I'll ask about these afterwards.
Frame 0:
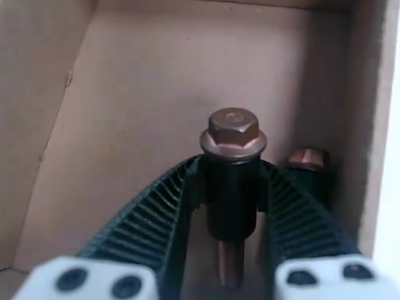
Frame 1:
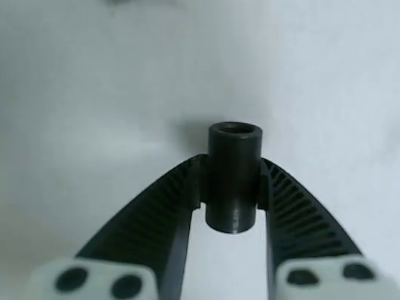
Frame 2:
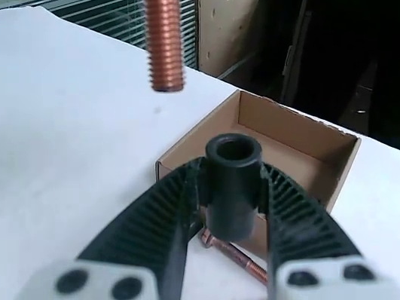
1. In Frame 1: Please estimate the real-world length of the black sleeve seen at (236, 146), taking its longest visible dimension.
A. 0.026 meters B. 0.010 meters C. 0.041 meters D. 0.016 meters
C.
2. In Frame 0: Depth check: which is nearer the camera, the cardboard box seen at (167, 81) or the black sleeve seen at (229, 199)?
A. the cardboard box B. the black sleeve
B.
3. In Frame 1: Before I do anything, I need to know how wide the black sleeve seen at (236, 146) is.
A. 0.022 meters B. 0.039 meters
A.
